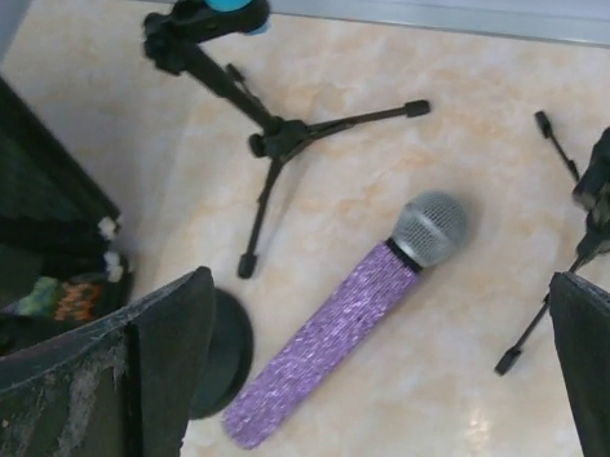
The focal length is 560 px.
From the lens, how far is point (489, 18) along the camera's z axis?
1.518 feet

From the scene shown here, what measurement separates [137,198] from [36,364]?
0.503m

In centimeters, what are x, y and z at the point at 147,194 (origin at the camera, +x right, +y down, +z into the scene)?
(-15.0, -3.4, 57.4)

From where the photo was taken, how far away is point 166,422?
0.406 ft

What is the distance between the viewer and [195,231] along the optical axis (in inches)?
21.12

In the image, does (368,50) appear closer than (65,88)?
Yes

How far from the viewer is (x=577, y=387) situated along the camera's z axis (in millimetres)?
120

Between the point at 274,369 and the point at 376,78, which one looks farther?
the point at 376,78

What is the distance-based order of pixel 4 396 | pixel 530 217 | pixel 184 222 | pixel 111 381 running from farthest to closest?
pixel 184 222
pixel 530 217
pixel 111 381
pixel 4 396

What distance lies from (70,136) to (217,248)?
9.65 inches

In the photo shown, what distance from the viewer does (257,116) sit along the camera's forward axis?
0.444 meters

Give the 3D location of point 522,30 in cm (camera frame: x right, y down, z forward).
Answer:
(18.4, -16.9, 44.5)

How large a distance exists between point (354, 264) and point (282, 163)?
0.358 feet

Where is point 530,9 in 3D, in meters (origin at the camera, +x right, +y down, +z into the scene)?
(0.192, -0.187, 0.446)

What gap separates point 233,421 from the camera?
430 mm

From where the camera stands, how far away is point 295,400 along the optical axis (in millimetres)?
422

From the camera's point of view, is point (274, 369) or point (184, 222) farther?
point (184, 222)

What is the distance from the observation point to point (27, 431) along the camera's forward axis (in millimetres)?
79

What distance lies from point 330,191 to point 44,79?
0.409 m

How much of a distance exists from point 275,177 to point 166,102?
179 millimetres

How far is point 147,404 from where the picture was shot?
0.374 ft

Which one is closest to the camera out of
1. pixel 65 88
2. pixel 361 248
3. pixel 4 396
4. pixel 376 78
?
pixel 4 396

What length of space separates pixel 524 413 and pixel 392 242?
0.492ft
